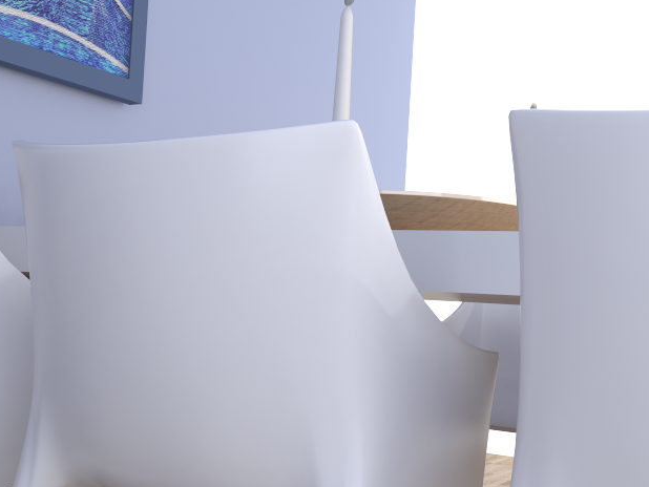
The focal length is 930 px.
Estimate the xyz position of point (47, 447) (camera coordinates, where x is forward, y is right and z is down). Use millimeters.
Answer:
(1022, -308, 227)

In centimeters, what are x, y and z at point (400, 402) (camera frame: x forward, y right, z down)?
(88, 7, 15)

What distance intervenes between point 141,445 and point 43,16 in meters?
1.85

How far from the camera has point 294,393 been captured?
836 mm

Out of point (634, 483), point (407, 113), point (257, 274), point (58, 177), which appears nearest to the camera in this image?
point (634, 483)

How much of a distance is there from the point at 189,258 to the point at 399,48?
146 inches

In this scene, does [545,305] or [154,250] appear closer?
[545,305]

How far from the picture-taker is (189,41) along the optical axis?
10.2 ft

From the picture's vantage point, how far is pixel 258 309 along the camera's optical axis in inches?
32.8

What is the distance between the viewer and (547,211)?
2.33 ft

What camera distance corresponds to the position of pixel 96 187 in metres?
0.89

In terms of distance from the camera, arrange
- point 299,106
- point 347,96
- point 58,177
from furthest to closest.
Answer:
point 299,106 > point 347,96 > point 58,177

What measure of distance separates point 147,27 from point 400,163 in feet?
5.87

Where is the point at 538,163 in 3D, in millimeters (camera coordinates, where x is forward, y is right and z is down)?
(713, 162, -61)

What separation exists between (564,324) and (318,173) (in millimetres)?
248

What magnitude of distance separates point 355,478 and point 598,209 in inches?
12.9

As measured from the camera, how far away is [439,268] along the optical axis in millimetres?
1017

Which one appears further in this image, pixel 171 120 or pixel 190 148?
pixel 171 120

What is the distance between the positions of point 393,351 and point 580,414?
0.70ft

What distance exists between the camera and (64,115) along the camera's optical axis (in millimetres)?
2632

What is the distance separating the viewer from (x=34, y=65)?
2447mm

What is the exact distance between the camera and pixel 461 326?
2181 mm

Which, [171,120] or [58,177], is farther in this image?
[171,120]
